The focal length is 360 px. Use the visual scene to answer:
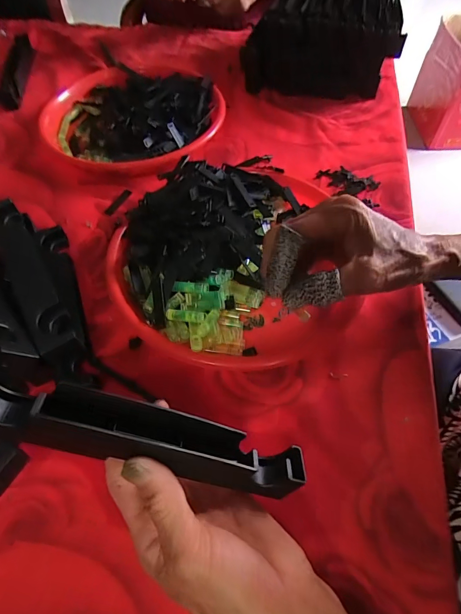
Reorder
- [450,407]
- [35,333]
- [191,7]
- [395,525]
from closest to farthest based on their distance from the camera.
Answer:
[395,525], [35,333], [450,407], [191,7]

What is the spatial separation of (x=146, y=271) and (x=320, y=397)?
7.69 inches

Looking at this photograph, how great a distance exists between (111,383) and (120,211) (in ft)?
0.724

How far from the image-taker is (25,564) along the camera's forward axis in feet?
0.829

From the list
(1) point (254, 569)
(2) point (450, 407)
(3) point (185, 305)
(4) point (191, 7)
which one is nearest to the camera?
(1) point (254, 569)

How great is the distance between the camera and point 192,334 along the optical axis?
307 mm

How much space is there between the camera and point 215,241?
35.1 centimetres

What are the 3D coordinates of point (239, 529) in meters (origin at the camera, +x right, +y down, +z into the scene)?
(0.005, 0.132, 0.212)

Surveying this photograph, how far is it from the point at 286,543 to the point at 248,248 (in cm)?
24.4

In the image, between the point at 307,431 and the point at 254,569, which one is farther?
the point at 307,431

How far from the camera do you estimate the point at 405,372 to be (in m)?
0.321

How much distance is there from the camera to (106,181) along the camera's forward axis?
455 millimetres

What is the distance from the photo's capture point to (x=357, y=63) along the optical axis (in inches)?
22.25

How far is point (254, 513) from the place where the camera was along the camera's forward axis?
22.2cm

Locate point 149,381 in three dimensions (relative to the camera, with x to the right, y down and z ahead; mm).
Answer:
(-72, 66, 319)

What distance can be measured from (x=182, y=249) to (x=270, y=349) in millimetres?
126

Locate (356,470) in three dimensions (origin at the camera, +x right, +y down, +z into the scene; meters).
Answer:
(0.098, 0.126, 0.277)

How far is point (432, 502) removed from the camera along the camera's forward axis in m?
0.264

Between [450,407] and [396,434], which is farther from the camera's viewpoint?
[450,407]

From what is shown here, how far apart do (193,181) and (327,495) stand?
1.027ft

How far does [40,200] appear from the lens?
0.448m

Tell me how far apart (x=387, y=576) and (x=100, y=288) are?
1.108 feet

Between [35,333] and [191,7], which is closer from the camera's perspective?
[35,333]
